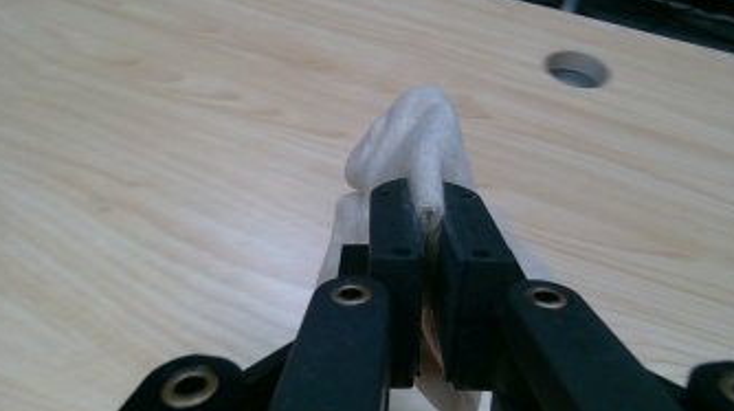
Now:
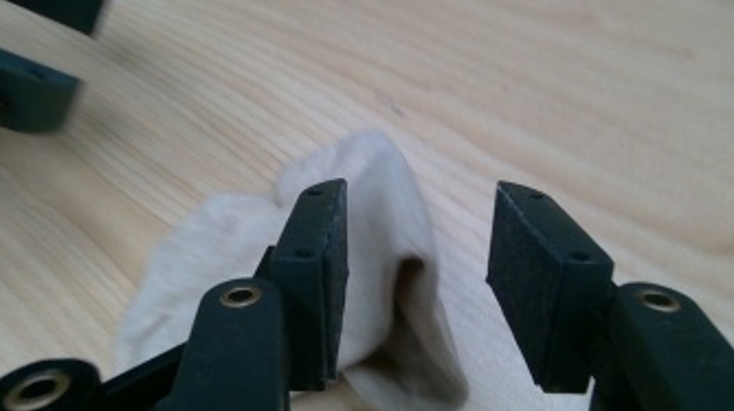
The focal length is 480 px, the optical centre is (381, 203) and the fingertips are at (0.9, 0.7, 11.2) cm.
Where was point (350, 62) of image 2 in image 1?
[75, 171]
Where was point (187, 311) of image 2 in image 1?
out of view
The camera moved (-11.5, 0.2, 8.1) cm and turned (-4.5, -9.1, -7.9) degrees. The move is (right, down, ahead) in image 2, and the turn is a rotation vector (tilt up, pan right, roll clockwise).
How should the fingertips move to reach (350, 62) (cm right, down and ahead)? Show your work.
Match in image 1: (75, 171)
Lens distortion: small
Corrected for the turn = (75, 171) rotated by (4.5, 9.1, 7.9) degrees = (179, 103)
Shift in x = 179 - 350 = -171 px
Pixels from centre = 179 - 381 = -202 px
Depth = (focal length · move right - pixels from centre · move ahead) / shift = (480 · (-11.5) - (-202) · 8.1) / (-171) = (-5520 - (-1636.2)) / (-171) = -3883.8 / (-171) = 22.7 cm
Right of the camera = (x - centre x) · depth / focal length = (350 - 381) · 22.7 / 480 = -1.5 cm
Down from the camera = (y - centre y) · depth / focal length = (62 - 203) · 22.7 / 480 = -6.7 cm
Offset = (right, down, depth) - fingertips = (-1.5, -6.7, 22.7) - (0.9, 0.7, 11.2) = (-2.4, -7.4, 11.5) cm
If I closed now, would that point be between the fingertips? no
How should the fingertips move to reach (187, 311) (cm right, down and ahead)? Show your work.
Match in image 1: out of view, so can't triangulate
Depth ≈ 14.2 cm
Right of the camera = (x - centre x) · depth / focal length = (187 - 381) · 14.2 / 480 = -5.7 cm
Down from the camera = (y - centre y) · depth / focal length = (311 - 203) · 14.2 / 480 = 3.2 cm
Offset = (right, down, depth) - fingertips = (-5.7, 3.2, 14.2) - (0.9, 0.7, 11.2) = (-6.6, 2.5, 3.0) cm
If I closed now, would that point be between the fingertips? no
